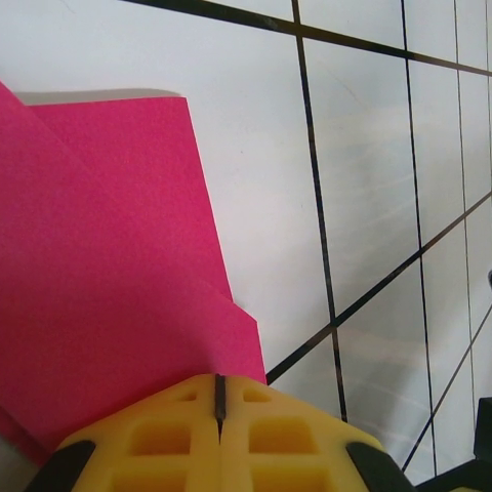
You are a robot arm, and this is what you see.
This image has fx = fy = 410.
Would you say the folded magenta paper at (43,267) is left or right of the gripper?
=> left
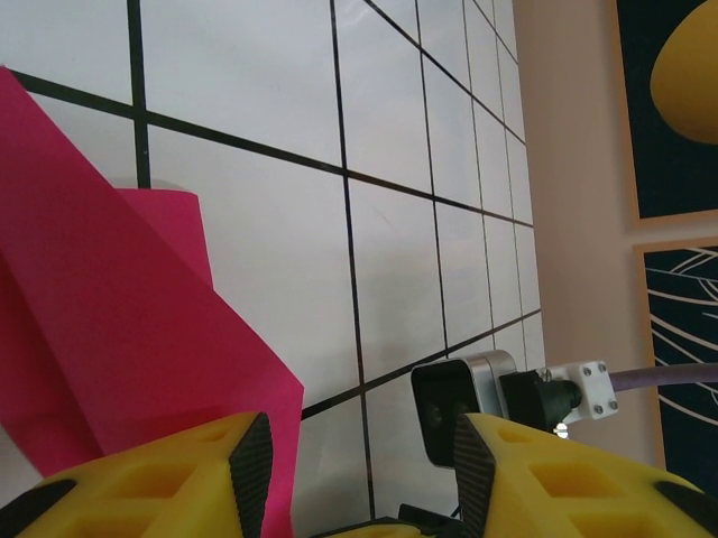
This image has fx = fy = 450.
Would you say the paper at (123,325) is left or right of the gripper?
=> left
